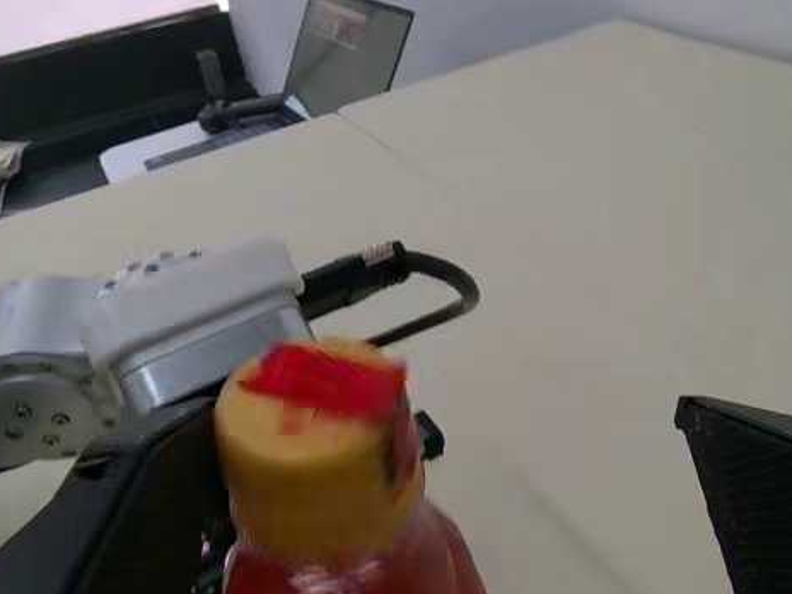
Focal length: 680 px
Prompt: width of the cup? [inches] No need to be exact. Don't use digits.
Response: Not in the image

